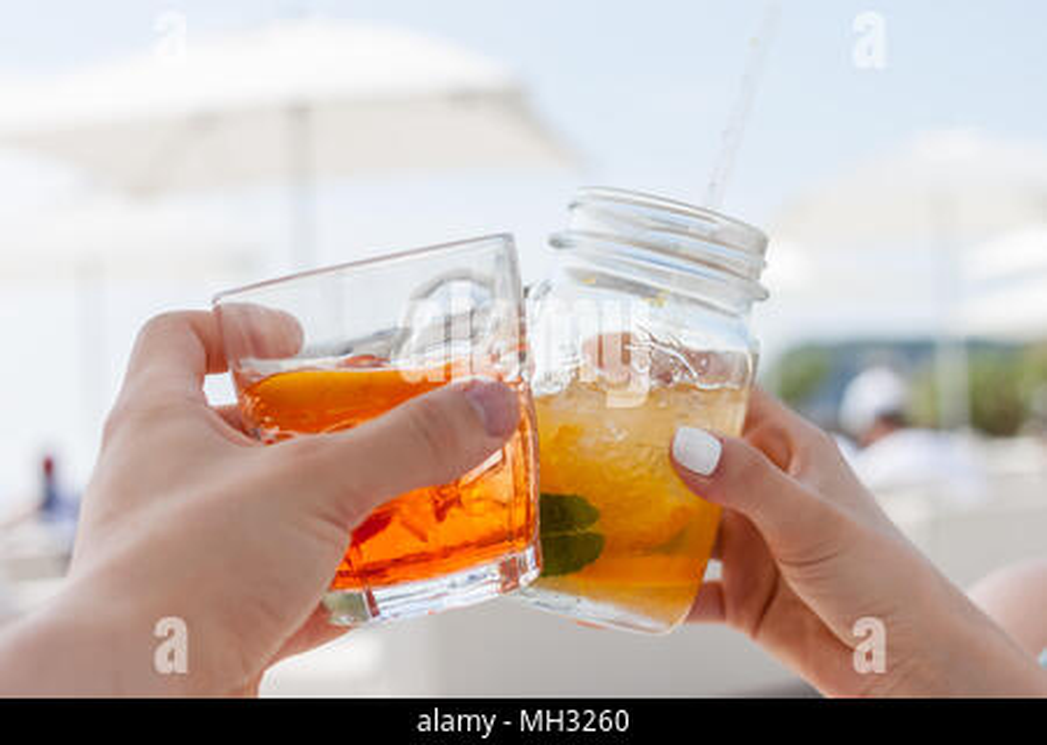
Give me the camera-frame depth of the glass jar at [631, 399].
About 0.498 metres
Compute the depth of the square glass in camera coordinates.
About 0.434 metres
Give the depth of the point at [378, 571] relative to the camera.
About 0.446 metres
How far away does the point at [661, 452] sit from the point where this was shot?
About 0.491 metres
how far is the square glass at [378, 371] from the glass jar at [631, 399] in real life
About 0.096 metres
